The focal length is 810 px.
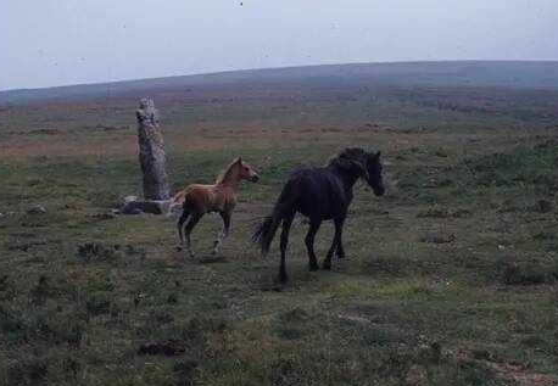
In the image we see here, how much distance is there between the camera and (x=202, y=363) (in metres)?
8.20

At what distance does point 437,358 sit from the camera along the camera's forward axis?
27.1 feet

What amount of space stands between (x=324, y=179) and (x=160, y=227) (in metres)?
5.06

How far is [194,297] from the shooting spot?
11.4 metres

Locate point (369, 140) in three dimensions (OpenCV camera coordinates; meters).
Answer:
(3.79, -2.19, 33.50)

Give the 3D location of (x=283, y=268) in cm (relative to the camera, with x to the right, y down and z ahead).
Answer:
(7, 110, 1218)

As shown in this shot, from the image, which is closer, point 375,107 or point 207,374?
point 207,374

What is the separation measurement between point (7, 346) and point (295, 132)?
98.4 ft

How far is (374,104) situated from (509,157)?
1435 inches

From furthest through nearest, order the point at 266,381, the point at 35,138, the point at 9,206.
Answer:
the point at 35,138, the point at 9,206, the point at 266,381

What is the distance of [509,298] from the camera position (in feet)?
36.0

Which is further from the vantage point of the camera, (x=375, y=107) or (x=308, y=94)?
(x=308, y=94)

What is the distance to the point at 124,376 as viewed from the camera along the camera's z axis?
797 centimetres

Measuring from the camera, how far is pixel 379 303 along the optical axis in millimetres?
10764

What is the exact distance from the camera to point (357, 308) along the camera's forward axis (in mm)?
10614

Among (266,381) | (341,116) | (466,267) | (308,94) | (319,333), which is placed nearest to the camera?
(266,381)

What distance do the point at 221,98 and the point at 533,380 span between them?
65918 mm

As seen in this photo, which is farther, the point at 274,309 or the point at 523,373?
the point at 274,309

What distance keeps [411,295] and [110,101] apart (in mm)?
70694

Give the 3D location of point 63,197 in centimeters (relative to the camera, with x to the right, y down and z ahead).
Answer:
(-545, 10, 2085)

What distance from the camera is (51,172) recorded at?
86.0ft

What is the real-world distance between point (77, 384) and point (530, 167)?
17.7 metres

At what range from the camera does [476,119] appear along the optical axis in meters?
44.7
